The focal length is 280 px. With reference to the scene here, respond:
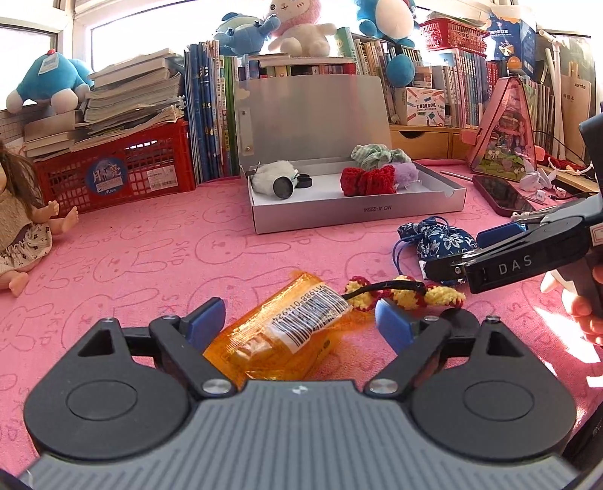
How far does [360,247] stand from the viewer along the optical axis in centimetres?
29.3

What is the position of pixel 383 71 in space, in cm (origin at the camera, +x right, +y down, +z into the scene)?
(20.2, -41.1, 59.0)

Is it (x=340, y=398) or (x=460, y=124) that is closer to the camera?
(x=340, y=398)

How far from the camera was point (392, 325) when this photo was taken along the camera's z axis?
0.114m

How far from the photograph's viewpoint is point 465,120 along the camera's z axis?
64.3cm

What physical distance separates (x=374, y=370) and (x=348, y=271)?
0.365 feet

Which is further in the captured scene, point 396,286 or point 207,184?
point 207,184

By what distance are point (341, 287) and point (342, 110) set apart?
43.7 cm

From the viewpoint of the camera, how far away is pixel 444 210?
0.360 metres

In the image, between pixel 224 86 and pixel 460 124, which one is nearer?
pixel 224 86

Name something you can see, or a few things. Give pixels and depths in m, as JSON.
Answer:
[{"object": "orange snack packet", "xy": [280, 331], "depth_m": 0.135}, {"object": "pouch", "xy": [433, 241], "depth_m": 0.239}, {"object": "pink toy house", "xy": [504, 128], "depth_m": 0.488}]

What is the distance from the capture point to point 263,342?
0.130 m

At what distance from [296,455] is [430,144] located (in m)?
0.720

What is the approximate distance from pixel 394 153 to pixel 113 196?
1.875 feet

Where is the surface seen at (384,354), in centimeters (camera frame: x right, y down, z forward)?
(5.5, 7.7, 16.9)

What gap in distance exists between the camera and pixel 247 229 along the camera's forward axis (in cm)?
34.6

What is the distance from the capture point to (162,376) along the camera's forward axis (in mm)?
58

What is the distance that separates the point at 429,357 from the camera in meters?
0.071
